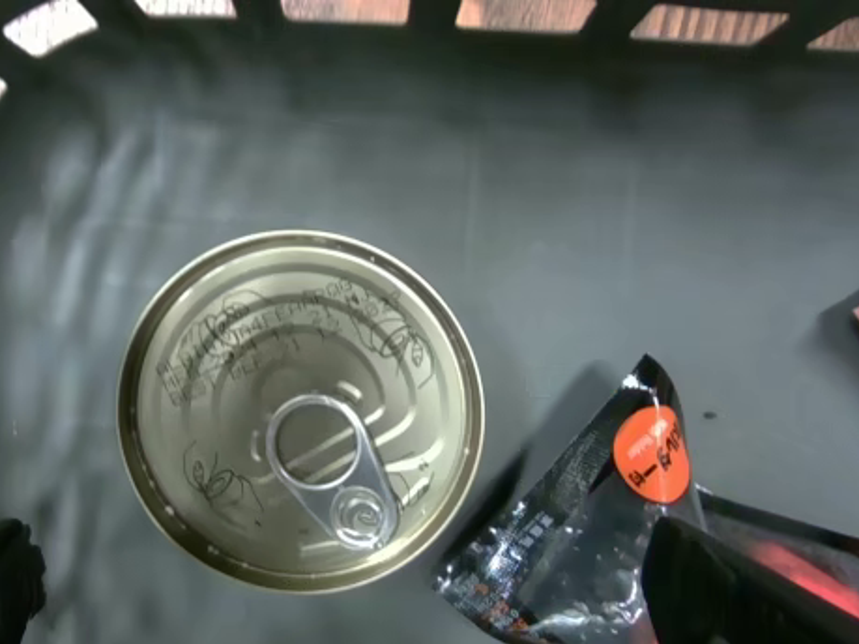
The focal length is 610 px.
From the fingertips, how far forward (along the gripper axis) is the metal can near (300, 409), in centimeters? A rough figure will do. 4 cm.
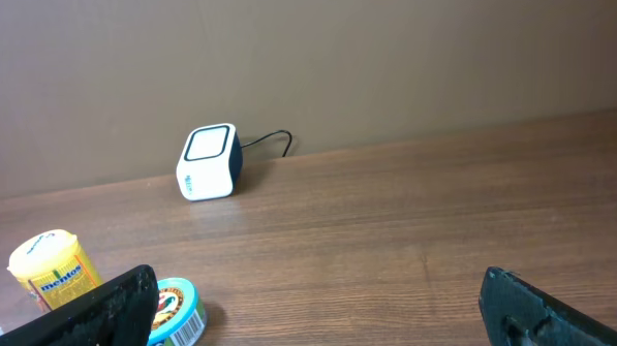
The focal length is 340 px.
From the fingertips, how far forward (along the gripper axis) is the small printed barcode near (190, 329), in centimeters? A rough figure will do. 13 cm.
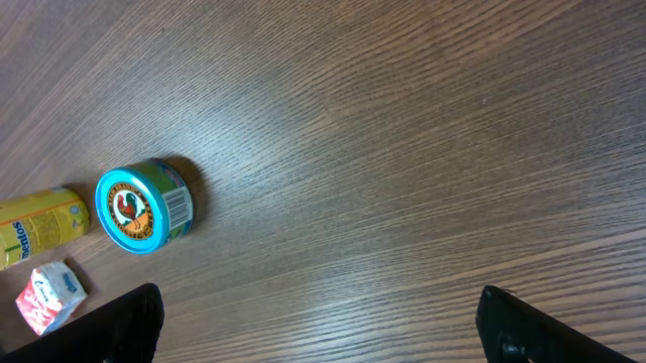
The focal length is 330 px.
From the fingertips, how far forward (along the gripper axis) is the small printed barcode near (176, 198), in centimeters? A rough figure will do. 15 cm.
